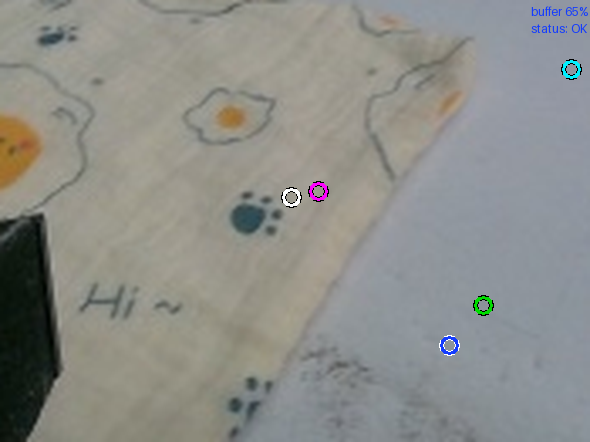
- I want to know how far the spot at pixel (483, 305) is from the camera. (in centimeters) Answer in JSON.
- {"value_cm": 19.7}
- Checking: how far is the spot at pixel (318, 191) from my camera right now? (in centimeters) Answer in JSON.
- {"value_cm": 22.3}
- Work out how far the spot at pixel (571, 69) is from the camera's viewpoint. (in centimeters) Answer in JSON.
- {"value_cm": 27.2}
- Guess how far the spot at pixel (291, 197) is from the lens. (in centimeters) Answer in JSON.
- {"value_cm": 22.1}
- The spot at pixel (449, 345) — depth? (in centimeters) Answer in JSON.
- {"value_cm": 18.7}
